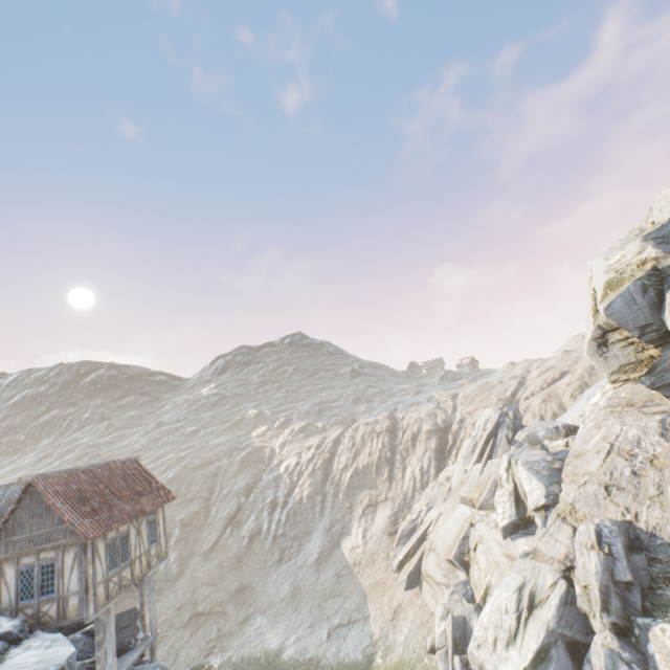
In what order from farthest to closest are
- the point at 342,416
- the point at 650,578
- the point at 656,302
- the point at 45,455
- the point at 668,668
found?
the point at 45,455 → the point at 342,416 → the point at 656,302 → the point at 650,578 → the point at 668,668

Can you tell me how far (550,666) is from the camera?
45.1 ft

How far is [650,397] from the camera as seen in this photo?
18.5m

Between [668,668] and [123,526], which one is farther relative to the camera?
[123,526]

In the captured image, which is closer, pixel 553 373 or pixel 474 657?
pixel 474 657

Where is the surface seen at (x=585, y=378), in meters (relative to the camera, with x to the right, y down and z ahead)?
(28.91, 5.01, 38.62)

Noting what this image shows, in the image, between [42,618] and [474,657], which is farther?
[474,657]

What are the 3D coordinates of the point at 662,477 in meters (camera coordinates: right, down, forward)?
(14.88, 6.50, 15.23)

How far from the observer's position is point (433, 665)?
19156mm

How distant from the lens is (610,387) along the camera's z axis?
21.8m

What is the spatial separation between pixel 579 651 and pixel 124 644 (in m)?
20.9

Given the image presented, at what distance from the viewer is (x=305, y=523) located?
37719 mm

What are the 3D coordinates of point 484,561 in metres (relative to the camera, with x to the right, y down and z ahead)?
(9.58, 14.56, 21.52)

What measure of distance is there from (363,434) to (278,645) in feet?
96.4

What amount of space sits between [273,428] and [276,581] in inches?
1471

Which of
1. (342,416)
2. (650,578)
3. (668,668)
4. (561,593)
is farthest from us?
(342,416)

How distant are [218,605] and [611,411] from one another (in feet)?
113

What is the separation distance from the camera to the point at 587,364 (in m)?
41.2

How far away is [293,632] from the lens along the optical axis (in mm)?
25359

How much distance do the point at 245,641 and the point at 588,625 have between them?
23608 millimetres

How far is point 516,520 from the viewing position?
20.5 meters

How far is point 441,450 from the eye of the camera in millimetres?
41812

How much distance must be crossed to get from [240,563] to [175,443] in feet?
134
